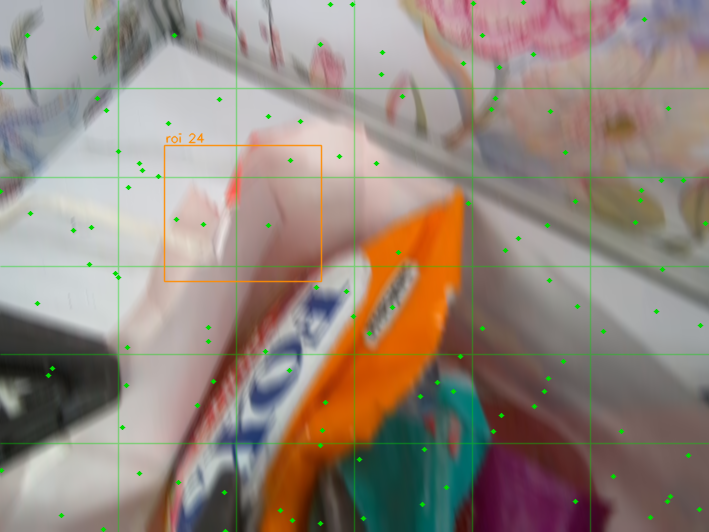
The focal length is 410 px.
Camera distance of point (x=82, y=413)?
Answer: 4.0 inches
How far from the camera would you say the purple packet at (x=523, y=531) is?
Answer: 6.7 inches
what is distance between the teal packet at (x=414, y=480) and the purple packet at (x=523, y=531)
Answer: 3.0 inches
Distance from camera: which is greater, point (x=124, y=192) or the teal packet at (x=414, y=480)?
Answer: point (x=124, y=192)
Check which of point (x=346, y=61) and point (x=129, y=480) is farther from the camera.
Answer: point (x=346, y=61)
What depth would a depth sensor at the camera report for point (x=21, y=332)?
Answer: 3.6 inches
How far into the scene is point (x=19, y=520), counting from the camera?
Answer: 3.9 inches
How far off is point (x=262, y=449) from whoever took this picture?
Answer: 3.9 inches
